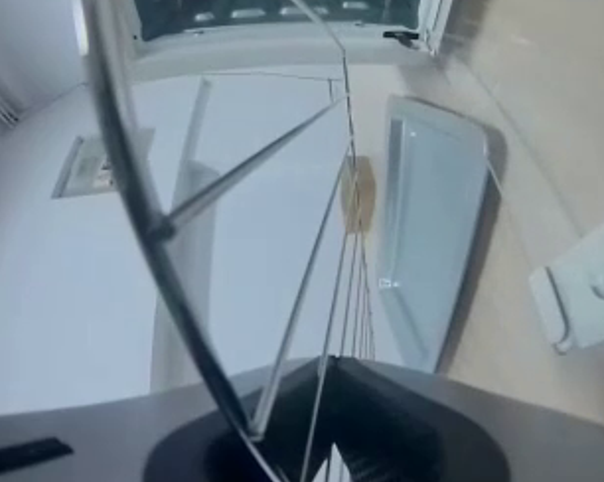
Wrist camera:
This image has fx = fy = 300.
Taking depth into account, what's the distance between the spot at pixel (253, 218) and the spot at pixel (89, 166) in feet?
3.3
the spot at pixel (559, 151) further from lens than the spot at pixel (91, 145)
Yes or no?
No
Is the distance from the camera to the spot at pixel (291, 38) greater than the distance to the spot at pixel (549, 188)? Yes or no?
Yes
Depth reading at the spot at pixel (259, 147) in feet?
5.0
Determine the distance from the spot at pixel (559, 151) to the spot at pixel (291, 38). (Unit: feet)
0.6
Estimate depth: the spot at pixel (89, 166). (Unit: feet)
4.9
